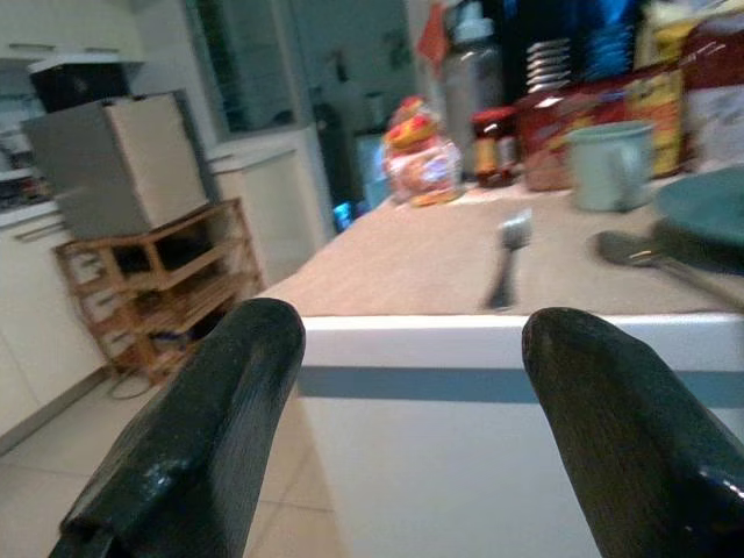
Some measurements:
A grasp on the pale green mug at [610, 156] requires a jaw opening of about 7.8 centimeters.
The estimated depth of the pale green mug at [610, 156] from the camera is 45.9 centimeters.
